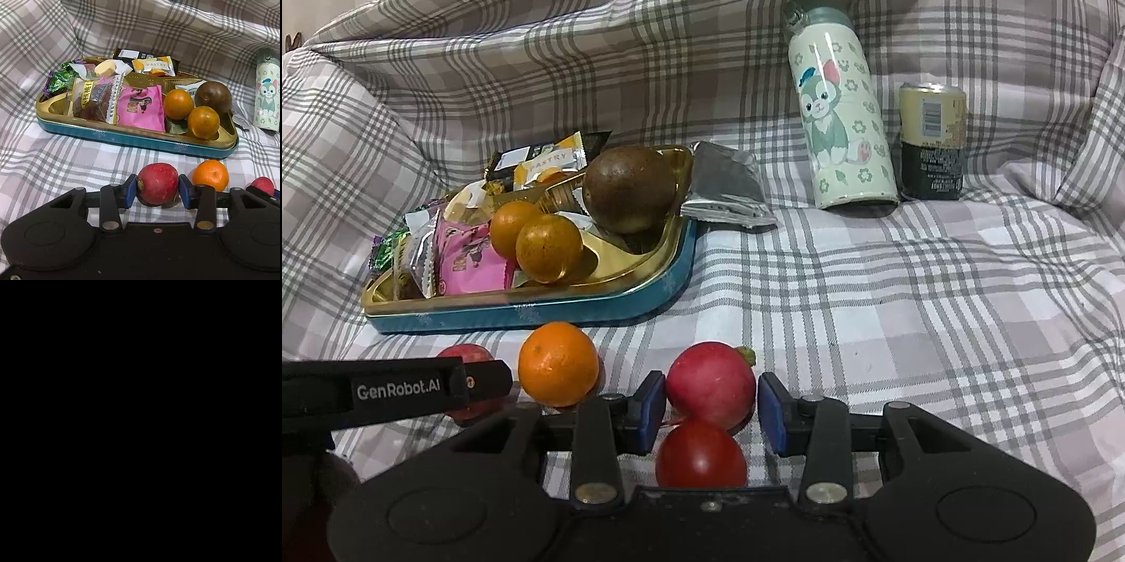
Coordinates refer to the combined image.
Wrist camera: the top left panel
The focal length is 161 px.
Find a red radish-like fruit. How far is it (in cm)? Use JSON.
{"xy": [158, 183], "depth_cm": 12.8}
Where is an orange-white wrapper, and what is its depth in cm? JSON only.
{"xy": [155, 66], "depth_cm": 27.8}
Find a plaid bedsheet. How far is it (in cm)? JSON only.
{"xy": [49, 150], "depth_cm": 16.3}
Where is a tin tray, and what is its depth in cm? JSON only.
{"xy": [135, 140], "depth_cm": 18.6}
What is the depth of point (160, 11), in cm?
22.0
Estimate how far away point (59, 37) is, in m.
0.227
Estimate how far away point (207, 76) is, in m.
0.343
